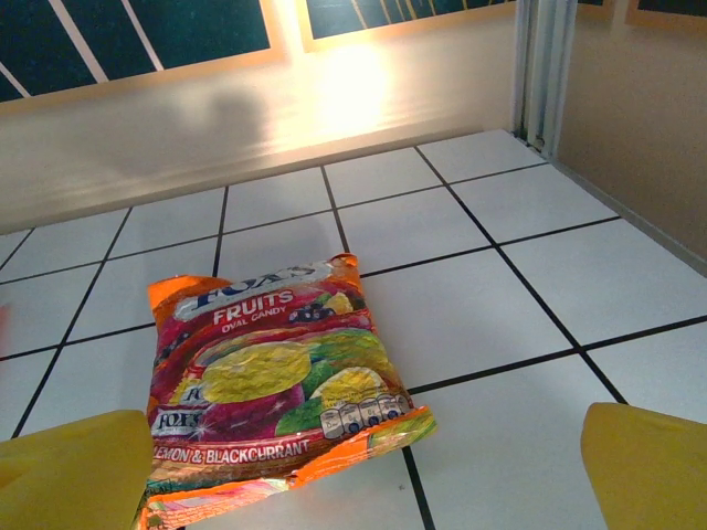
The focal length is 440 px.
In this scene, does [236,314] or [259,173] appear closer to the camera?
[236,314]

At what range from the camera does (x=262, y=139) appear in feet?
1.52

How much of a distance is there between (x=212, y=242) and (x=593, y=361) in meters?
0.29

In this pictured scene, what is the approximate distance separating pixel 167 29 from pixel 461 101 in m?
0.30

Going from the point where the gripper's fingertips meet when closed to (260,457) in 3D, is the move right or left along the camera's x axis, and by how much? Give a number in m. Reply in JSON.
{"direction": "left", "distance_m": 0.040}

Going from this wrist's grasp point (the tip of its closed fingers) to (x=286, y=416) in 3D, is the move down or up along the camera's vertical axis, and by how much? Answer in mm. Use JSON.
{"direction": "down", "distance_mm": 27}

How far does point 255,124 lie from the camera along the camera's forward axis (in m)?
0.45

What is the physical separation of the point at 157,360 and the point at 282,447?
9.6 cm

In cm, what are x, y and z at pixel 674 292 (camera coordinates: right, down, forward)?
(18.2, 1.3, 24.5)

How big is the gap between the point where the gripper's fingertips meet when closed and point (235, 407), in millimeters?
113

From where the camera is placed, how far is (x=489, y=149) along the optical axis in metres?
0.43

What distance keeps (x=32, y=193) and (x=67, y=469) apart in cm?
49.3

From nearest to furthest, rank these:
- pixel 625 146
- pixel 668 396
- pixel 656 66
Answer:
1. pixel 668 396
2. pixel 656 66
3. pixel 625 146

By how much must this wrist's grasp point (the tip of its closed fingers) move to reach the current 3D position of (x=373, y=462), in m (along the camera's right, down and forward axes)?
(0.007, 0.050, 0.099)

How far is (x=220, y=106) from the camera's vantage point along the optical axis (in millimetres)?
440

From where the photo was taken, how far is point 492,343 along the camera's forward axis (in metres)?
0.23

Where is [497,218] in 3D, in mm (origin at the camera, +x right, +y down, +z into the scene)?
(110, -39, 331)

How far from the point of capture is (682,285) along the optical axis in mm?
248

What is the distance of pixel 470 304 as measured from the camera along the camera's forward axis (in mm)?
262

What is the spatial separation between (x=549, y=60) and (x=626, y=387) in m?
0.36

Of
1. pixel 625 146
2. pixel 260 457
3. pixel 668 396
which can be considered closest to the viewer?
pixel 260 457

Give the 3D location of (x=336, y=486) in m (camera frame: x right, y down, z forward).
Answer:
(-0.007, 0.093, 0.186)

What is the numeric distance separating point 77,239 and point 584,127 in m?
0.50

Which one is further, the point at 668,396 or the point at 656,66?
the point at 656,66

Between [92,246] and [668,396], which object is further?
[92,246]

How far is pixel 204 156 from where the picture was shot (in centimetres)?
46.3

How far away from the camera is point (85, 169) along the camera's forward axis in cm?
44.9
